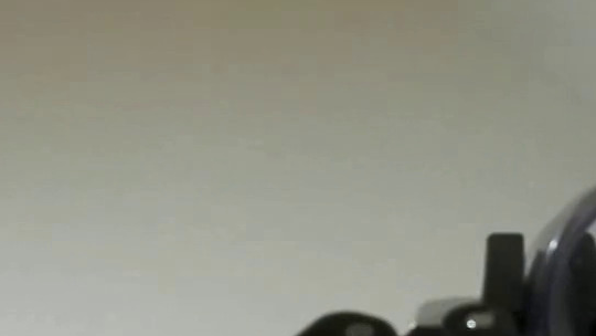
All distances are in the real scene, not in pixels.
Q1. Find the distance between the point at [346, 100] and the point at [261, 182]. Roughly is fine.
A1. I'd say 231 mm.

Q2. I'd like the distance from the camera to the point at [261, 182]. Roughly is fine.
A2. About 1167 mm from the camera.

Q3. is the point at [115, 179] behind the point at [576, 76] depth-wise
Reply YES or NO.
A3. NO

